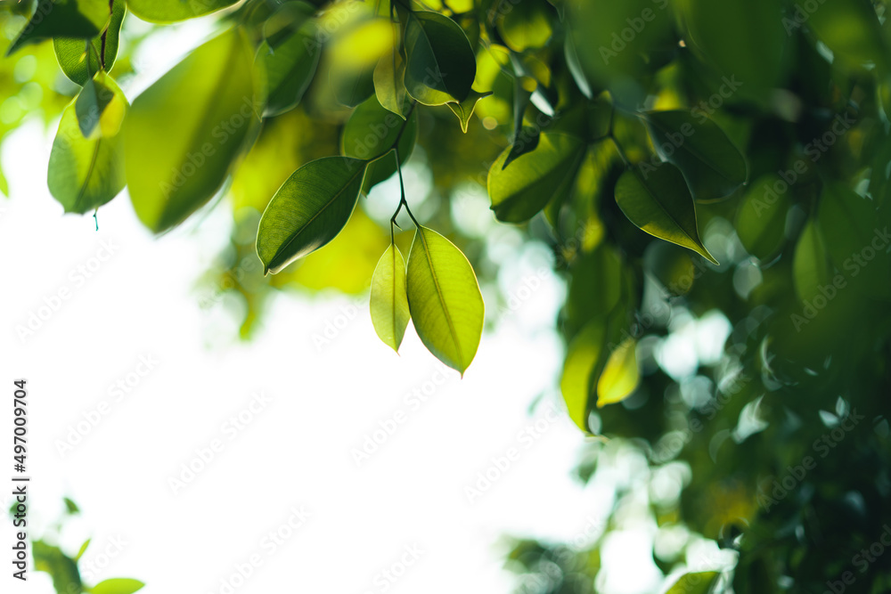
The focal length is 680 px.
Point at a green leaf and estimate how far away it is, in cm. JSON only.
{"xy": [190, 130], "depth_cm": 22.2}
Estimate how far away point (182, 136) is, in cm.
22.0
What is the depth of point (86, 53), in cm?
30.3
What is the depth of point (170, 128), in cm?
22.0
